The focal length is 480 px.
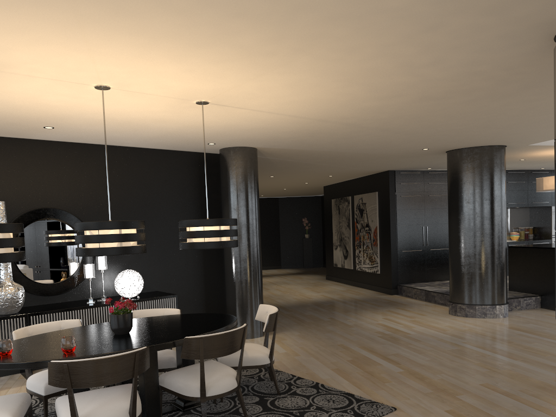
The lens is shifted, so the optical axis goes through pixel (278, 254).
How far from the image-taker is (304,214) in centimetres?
1830

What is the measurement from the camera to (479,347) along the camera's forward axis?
235 inches

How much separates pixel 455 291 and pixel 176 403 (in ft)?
17.6

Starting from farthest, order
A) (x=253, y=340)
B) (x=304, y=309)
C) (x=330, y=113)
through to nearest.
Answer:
(x=304, y=309), (x=253, y=340), (x=330, y=113)

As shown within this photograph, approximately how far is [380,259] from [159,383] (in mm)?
7864

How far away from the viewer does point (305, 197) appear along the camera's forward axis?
59.9ft

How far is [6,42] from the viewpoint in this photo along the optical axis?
2.84m

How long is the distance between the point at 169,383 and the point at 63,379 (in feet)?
3.14

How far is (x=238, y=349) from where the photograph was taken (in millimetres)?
3796

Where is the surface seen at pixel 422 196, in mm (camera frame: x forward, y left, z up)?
(10655, -3217, 1281)

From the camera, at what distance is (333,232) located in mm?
13366

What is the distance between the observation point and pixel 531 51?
3337 mm

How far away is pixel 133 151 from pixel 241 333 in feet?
12.1

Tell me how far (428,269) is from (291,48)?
28.0ft

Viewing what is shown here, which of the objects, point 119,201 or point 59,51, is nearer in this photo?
point 59,51

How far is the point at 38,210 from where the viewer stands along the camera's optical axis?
18.6 ft

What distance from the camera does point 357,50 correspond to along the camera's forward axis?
3.19m

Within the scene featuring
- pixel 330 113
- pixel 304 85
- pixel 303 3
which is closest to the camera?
pixel 303 3

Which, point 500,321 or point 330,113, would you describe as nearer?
point 330,113

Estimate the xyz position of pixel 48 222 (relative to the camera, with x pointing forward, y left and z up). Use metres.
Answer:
(5.76, 2.76, 0.39)

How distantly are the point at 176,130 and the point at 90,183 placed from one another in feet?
4.74

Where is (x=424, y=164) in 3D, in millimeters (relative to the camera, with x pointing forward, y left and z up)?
(9702, -2962, 1814)
